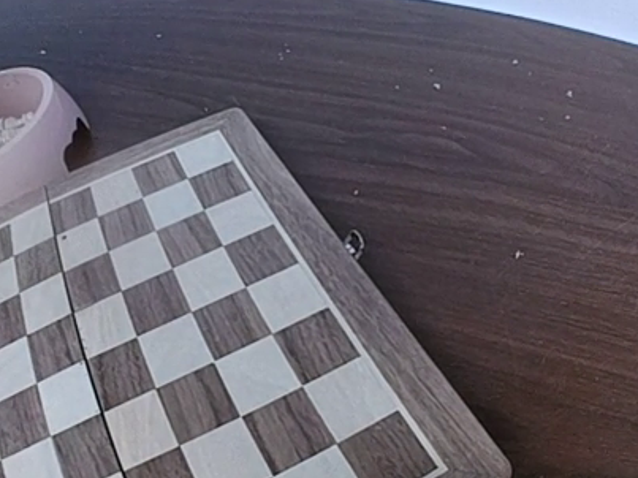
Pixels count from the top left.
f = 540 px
How far from point (632, 445) is point (637, 347)? Answer in m. Round it.
0.06 m.

Given 0.9 m, is point (482, 45) nearer the camera than that? Yes or no?
Yes.

Camera-wise, point (637, 347) or point (326, 140), which is closer?
Point (637, 347).

Depth of point (456, 220) from the viewer? Answer in m. Round it.
0.32 m.

Point (455, 271) — depth? Answer in m. Round it.
0.29 m.

In this picture, how far from the camera is point (632, 445)? Answer in m. Round it.
0.22 m.

How far do you reckon point (456, 220) is from point (326, 140)? Answer in m. Round it.
0.11 m.

